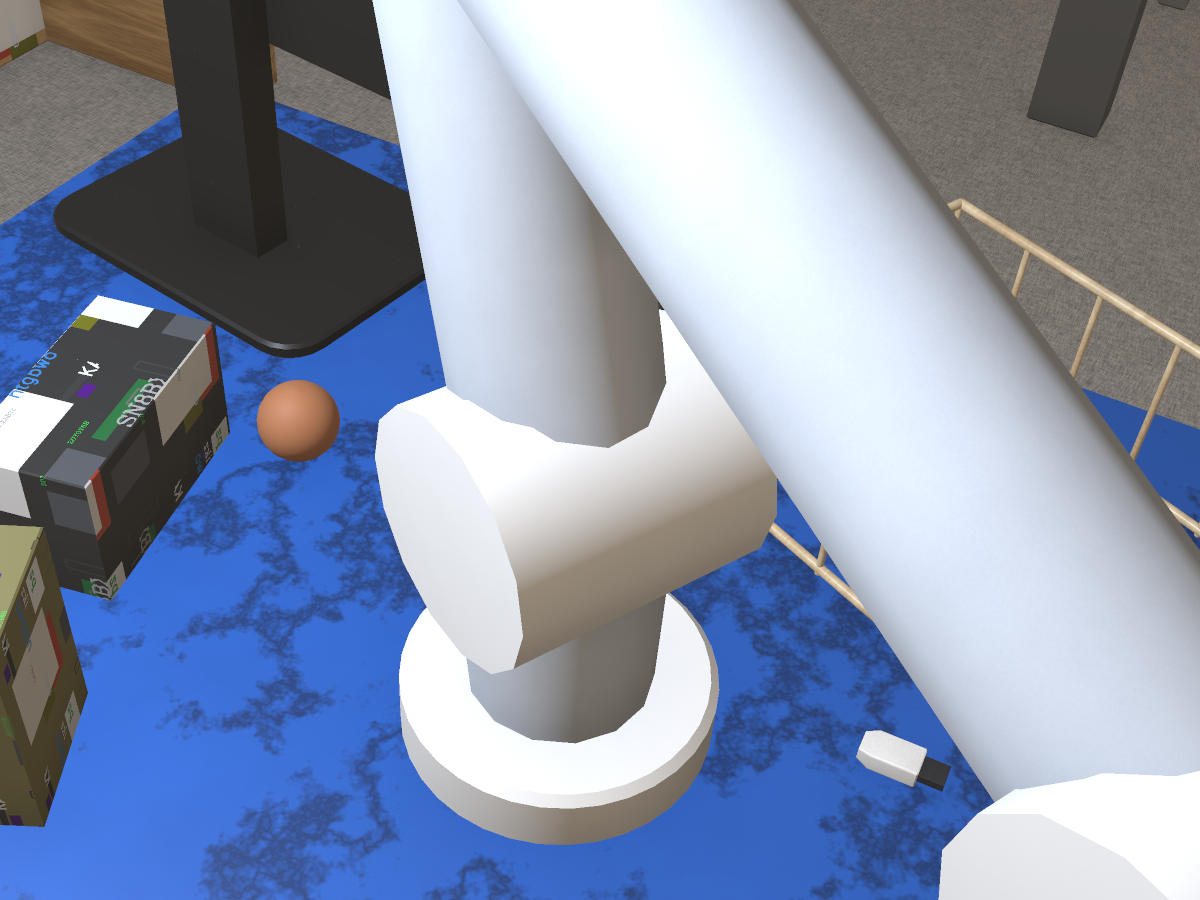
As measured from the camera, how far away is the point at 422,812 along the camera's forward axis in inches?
25.23

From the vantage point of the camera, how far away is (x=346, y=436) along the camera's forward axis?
810mm

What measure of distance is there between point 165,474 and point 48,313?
0.626 ft

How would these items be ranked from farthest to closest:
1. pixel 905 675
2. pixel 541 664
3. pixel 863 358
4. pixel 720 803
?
pixel 905 675 > pixel 720 803 > pixel 541 664 > pixel 863 358

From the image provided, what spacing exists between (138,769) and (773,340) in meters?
0.389

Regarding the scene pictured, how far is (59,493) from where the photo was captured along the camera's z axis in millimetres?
670

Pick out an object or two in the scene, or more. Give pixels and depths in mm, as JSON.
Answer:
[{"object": "plug", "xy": [901, 760], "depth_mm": 665}, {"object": "box", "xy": [111, 437], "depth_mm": 687}]

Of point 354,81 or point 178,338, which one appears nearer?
point 178,338

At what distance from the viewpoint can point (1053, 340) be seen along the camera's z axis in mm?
1956

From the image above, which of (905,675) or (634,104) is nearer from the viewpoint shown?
(634,104)

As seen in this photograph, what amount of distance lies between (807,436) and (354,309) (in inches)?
20.63

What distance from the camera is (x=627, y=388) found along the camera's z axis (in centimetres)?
53.1

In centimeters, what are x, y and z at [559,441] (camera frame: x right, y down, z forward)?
(-1.4, -0.3, 52.9)

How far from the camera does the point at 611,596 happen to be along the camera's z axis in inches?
21.46

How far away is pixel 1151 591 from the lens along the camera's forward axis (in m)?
0.369

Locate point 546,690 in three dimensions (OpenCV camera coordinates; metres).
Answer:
(-0.022, 0.097, 0.607)

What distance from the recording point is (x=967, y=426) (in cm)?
37.8

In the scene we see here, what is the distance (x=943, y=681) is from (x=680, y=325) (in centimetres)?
12.2
